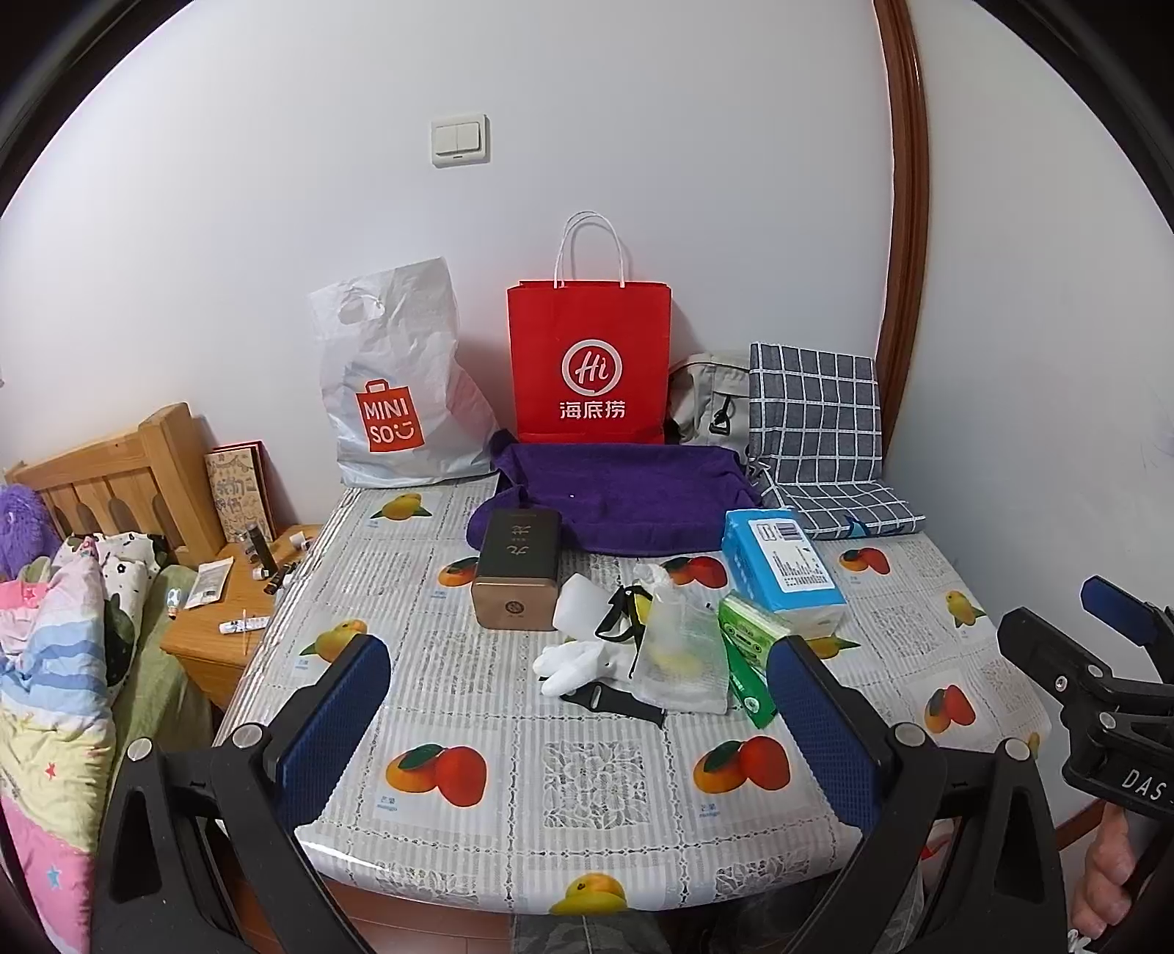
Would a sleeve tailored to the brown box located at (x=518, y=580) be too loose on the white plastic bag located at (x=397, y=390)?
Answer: No.
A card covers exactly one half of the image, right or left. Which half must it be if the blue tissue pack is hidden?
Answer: Right.
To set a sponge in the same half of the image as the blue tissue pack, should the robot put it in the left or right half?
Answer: Right.
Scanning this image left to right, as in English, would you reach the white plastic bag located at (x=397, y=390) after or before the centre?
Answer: Before.
